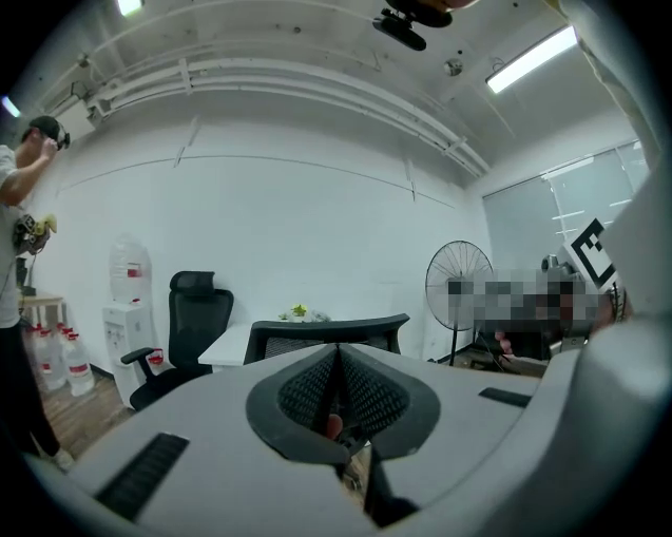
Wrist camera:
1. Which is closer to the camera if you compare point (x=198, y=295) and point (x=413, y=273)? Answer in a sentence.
Between point (x=413, y=273) and point (x=198, y=295), the nearer to the camera turns out to be point (x=198, y=295).
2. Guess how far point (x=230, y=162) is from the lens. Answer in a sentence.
The distance from the camera to point (x=230, y=162) is 115.5 cm.
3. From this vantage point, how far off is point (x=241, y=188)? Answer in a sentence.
Along the camera's viewing axis, point (x=241, y=188) is 117.2 cm out.
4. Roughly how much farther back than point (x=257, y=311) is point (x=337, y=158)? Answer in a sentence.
The depth offset of point (x=337, y=158) relative to point (x=257, y=311) is 38.6 cm.
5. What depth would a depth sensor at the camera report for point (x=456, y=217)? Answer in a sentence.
From where the picture was taken, point (x=456, y=217) is about 209.8 cm away.
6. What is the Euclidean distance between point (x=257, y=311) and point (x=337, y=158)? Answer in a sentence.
The estimated distance from point (x=337, y=158) to point (x=257, y=311) is 165.7 cm.
